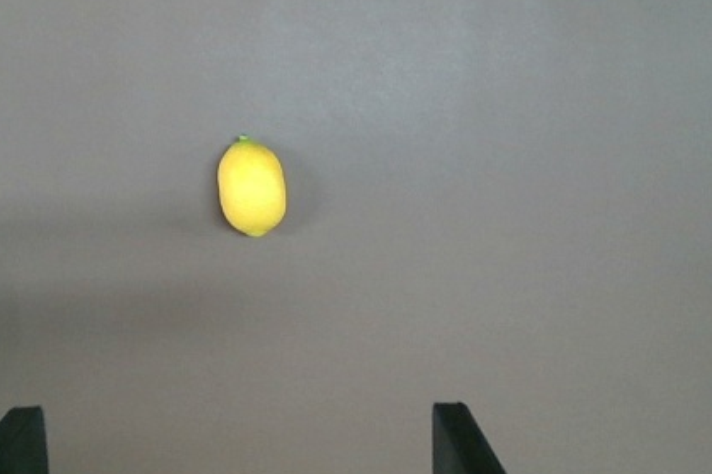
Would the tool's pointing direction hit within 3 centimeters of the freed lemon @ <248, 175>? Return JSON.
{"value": true}
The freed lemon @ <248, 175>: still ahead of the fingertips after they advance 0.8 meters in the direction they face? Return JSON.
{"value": false}
